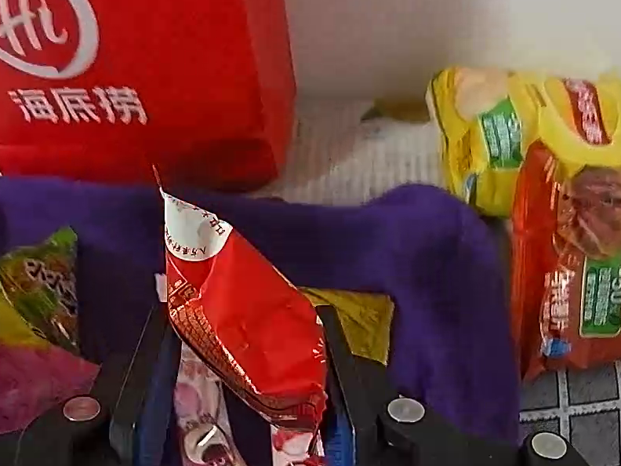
> Would it be wrong to say the yellow chip bag seen at (489, 112) is in the left half of the picture?
a. no
b. yes
b. yes
> Which image half, left or right, should the arm drop a lid in so it is on the other side from the yellow chip bag seen at (489, 112)?
a. left
b. right
a. left
